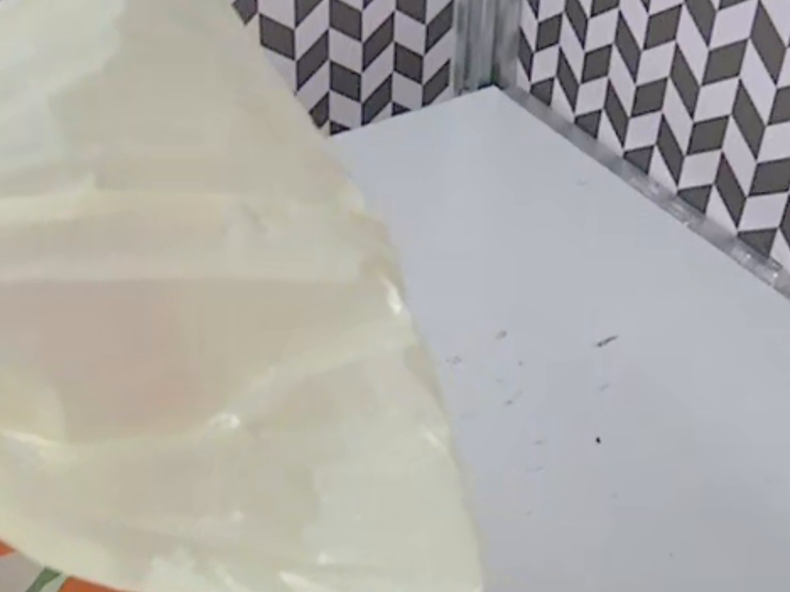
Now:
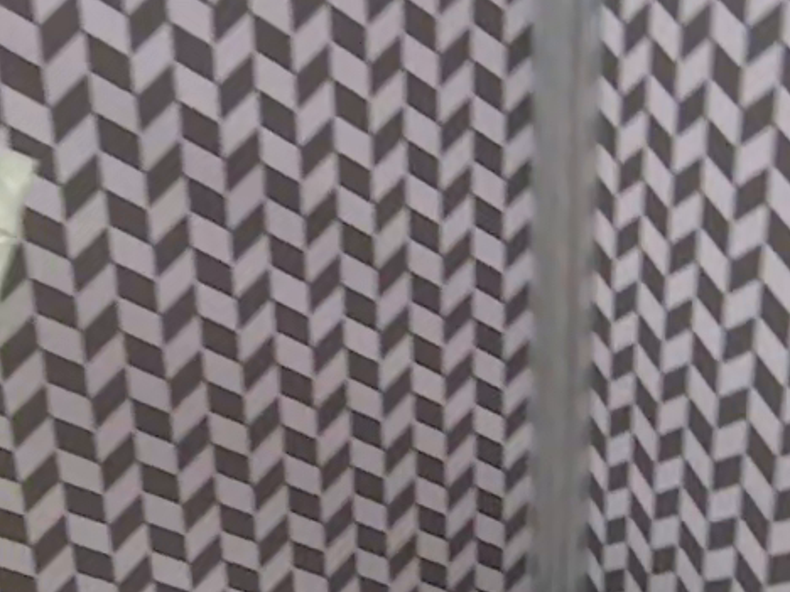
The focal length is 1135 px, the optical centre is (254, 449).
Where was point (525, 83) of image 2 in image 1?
out of view
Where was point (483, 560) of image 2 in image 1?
out of view
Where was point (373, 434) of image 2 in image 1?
out of view
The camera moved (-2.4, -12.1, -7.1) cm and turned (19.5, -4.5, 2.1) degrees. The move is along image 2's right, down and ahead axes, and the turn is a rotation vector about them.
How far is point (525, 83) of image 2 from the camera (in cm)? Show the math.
Same point in image 1: out of view, so can't triangulate
Estimated depth ≈ 75.0 cm
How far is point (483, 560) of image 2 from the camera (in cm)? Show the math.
Same point in image 1: out of view, so can't triangulate
Estimated depth ≈ 87.0 cm
